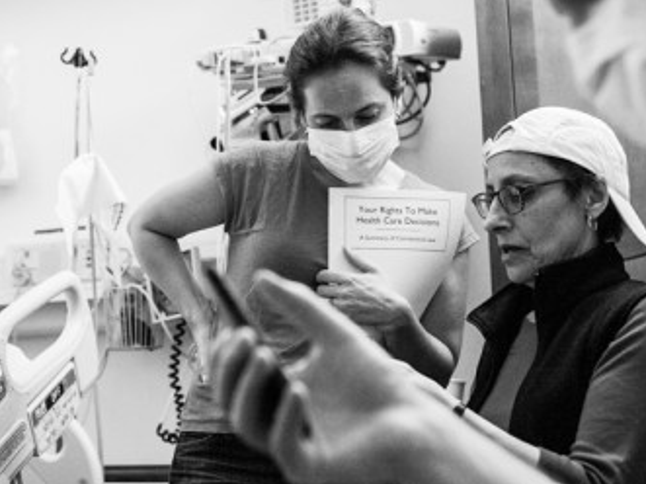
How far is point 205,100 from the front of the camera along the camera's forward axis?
3.27m

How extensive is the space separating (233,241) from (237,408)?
49.6 inches

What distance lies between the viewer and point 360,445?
0.74 m

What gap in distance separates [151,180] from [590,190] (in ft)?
6.16

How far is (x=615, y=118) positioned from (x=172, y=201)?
4.08 feet

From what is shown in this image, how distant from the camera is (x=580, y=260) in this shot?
5.49ft

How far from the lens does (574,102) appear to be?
7.46ft

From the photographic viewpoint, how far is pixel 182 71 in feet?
10.9

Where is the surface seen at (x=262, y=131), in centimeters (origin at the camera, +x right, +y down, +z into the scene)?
(-17, -32, 288)

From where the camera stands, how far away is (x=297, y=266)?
6.17ft

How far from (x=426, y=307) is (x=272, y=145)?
1.43 ft

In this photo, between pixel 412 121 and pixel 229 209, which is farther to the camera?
pixel 412 121

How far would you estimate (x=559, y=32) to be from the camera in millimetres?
2344

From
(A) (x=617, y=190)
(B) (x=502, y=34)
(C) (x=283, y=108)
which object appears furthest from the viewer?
(C) (x=283, y=108)

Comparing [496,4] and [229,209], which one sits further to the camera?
[496,4]

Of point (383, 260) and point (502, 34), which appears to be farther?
point (502, 34)

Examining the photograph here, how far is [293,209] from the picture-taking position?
6.31 ft

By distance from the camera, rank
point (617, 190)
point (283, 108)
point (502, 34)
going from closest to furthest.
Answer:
point (617, 190)
point (502, 34)
point (283, 108)

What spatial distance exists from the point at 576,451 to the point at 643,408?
10 centimetres

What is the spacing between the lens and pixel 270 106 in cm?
279

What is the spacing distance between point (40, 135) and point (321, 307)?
2835 mm

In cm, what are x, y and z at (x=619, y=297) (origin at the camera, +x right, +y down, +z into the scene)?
(44, 8, 155)

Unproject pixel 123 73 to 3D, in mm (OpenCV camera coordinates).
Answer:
(-678, -576, 3383)
